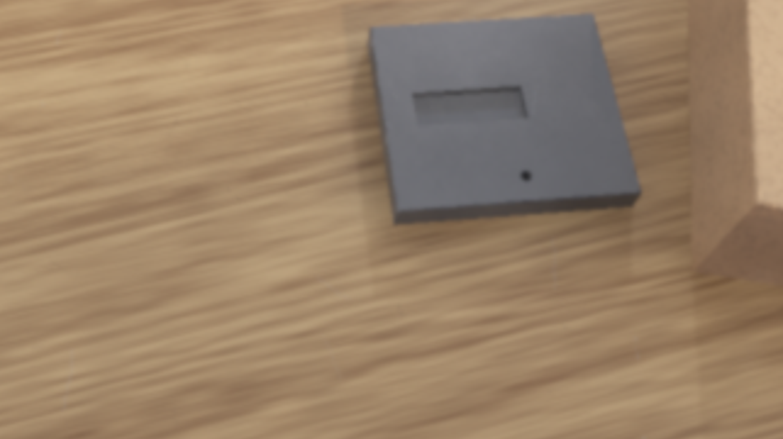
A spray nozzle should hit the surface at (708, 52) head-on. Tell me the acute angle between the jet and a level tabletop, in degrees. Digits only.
0
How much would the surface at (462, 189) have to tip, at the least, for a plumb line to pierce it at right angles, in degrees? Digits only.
0
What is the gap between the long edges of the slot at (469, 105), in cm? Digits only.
1.4
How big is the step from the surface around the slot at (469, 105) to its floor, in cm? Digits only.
0.4
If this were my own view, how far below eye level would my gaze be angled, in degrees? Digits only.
65
